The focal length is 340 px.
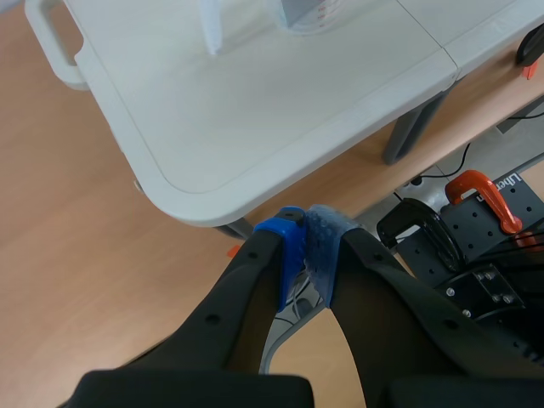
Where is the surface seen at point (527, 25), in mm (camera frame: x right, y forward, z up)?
(205, 269, 151)

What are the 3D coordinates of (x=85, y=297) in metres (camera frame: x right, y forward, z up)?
(-0.293, 0.512, -0.135)

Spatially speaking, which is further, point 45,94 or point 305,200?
point 45,94

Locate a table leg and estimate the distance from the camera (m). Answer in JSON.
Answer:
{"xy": [412, 127], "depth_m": 0.381}

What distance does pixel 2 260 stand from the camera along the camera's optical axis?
54.1cm

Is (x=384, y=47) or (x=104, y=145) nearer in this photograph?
(x=384, y=47)

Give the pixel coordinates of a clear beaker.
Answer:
(319, 13)

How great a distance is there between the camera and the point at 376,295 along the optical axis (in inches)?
3.27

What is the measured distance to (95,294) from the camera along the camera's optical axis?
1.676 feet

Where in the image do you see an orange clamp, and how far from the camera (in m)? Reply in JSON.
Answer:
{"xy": [480, 191], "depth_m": 0.433}

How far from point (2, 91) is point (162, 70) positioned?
0.518 metres

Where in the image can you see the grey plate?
(292, 9)

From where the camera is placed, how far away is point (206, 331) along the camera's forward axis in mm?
66

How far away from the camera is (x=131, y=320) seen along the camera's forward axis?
0.495 meters

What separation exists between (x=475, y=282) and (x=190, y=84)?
392 mm

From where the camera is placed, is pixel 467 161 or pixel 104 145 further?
pixel 467 161

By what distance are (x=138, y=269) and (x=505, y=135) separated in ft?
4.131

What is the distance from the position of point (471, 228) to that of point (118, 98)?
1.425ft

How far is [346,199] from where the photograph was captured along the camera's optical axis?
1.578 ft

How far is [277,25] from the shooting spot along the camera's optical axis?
11.74 inches

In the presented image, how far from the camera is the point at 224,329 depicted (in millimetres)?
66

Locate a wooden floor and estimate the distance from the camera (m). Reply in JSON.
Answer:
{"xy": [86, 238], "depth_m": 0.531}
